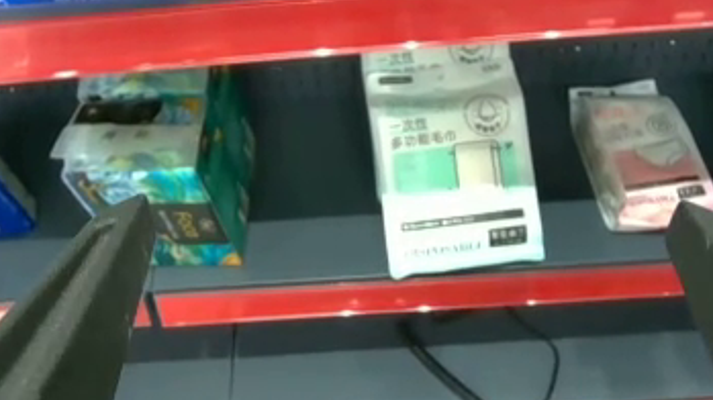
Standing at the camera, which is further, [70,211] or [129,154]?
[70,211]

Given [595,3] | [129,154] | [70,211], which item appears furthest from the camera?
[70,211]

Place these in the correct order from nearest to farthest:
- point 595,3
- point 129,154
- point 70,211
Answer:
point 595,3 < point 129,154 < point 70,211

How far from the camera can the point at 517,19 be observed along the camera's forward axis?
438 mm

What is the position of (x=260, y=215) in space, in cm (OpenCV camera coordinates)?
(-11.5, 2.0, 81.7)

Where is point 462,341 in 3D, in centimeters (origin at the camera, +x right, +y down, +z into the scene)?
(17.3, 23.1, 107.2)

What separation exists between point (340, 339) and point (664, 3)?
77.0 cm

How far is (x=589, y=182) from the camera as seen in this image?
815 mm

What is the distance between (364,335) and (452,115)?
0.461m

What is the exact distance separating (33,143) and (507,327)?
2.472 feet

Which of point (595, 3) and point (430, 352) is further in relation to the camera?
point (430, 352)

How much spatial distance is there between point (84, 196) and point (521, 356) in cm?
70.4

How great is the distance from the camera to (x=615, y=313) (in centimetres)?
108.4

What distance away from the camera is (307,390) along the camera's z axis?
1038mm

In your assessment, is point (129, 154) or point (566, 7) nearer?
point (566, 7)

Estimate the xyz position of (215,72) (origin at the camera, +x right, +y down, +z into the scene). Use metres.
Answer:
(-0.148, -0.134, 0.726)

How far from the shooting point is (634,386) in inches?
40.15

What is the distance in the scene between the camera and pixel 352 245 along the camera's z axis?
30.60 inches

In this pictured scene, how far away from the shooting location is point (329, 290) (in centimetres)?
74.6

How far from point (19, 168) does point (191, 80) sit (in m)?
0.348

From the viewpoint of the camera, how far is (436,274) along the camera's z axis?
28.90 inches

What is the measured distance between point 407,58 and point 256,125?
22.7cm

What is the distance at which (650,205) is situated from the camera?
752 millimetres
